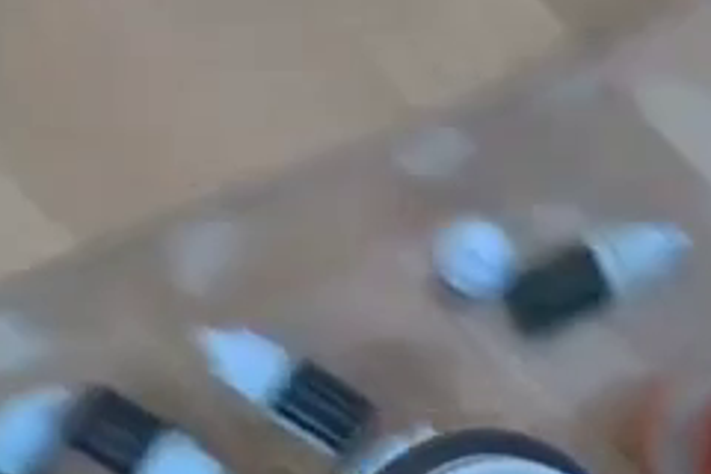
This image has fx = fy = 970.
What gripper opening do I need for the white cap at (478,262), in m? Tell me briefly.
The physical width of the white cap at (478,262) comes out to 0.022 m.
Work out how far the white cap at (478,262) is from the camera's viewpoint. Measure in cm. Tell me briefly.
Looking through the camera, the white cap at (478,262) is about 26.0 cm away.
